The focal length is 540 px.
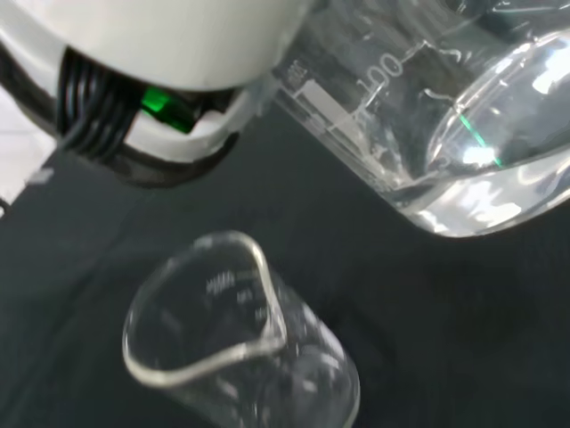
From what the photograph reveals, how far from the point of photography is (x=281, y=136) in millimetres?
434

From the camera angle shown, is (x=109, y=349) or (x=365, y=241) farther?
(x=109, y=349)

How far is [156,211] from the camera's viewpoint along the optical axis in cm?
45.8

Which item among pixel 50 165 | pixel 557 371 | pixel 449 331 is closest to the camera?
pixel 557 371

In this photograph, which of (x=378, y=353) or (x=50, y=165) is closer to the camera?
(x=378, y=353)

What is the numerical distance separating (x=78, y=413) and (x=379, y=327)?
20.7 cm

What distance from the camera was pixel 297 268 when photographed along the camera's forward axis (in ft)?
1.103

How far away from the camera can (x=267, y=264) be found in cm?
34.8

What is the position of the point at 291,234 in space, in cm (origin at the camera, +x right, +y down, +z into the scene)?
(0.3, 1.3, 35.8)

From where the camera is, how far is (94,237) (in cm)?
48.0

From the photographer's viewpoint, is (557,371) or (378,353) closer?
(557,371)

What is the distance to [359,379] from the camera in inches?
10.60

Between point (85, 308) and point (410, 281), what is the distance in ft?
0.850

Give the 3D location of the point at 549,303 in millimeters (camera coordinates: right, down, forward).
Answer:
(117, 40, 247)

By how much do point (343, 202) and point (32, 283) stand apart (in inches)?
11.83

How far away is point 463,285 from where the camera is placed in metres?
0.273

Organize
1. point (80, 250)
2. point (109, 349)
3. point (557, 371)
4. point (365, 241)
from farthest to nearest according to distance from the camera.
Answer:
point (80, 250)
point (109, 349)
point (365, 241)
point (557, 371)

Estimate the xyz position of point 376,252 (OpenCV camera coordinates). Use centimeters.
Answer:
(5.1, 2.2, 31.3)

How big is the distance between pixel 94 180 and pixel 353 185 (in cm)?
30.4

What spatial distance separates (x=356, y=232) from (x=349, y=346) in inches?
2.94

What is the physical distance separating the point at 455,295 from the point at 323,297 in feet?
0.246

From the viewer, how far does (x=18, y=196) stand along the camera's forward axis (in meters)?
0.616

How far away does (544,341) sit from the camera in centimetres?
23.7
